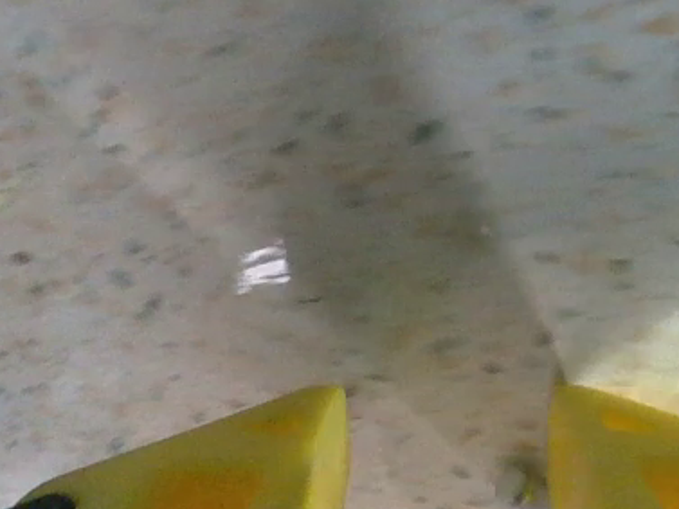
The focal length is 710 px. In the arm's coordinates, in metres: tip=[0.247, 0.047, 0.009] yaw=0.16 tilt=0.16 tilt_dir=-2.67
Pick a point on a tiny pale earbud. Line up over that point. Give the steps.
Tiny pale earbud: at (526, 493)
Where the gripper would land: (448, 405)
Gap right in the picture ~ 0.011 m
Gap up in the picture ~ -0.017 m
Picture right, in the arm's axes = (cos(yaw), sin(yaw)) = (cos(0.16), sin(0.16)) = (0.987, 0.159)
Picture up, in the arm's axes = (-sin(yaw), cos(yaw)) = (-0.159, 0.987)
Move = gap right * picture right + gap up * picture up = 0.011 * (0.987, 0.159) + (-0.017) * (-0.159, 0.987) = (0.014, -0.015) m
Goal = tip + move = (0.247, 0.047) + (0.014, -0.015) = (0.261, 0.032) m
Distance to move = sqrt(0.014**2 + (-0.015)**2) = 0.021 m
Already lined up (within 0.02 m)? 0.021 >= 0.02, so no
